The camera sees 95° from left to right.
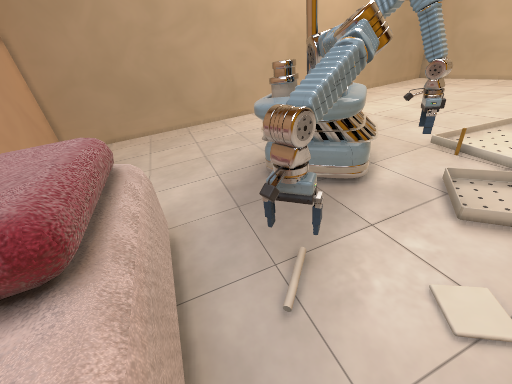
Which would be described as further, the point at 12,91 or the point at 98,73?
the point at 98,73

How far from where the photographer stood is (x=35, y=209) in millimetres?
268

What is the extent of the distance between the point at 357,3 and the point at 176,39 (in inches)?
77.93

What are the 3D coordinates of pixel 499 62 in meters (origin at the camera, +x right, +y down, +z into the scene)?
(2.587, -1.376, 2.473)

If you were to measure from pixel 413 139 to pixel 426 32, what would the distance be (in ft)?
2.178

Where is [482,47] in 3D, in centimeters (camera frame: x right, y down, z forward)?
(249.4, -159.1, 256.3)

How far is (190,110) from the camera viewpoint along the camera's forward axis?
7.702 ft

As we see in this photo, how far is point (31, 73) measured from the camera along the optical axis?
1.810 metres

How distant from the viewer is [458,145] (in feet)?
3.635

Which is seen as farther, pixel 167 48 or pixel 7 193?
pixel 167 48

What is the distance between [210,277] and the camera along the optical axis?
672 mm

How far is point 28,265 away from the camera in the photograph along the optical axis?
0.804 ft

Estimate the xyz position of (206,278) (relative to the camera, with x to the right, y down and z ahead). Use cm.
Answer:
(-14.3, 24.9, 67.1)

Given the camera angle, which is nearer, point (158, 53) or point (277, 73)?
point (277, 73)

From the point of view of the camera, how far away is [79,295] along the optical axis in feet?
0.902

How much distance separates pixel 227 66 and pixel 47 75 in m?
1.481

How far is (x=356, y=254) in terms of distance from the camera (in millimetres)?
678

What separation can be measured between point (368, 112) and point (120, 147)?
2187 mm

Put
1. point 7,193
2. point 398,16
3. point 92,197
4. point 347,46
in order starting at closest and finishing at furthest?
1. point 7,193
2. point 92,197
3. point 347,46
4. point 398,16

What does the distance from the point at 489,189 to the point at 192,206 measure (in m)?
1.155

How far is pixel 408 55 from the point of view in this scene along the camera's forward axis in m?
3.045

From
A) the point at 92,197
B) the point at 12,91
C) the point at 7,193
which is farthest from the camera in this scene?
the point at 12,91

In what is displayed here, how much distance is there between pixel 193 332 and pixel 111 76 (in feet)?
7.390
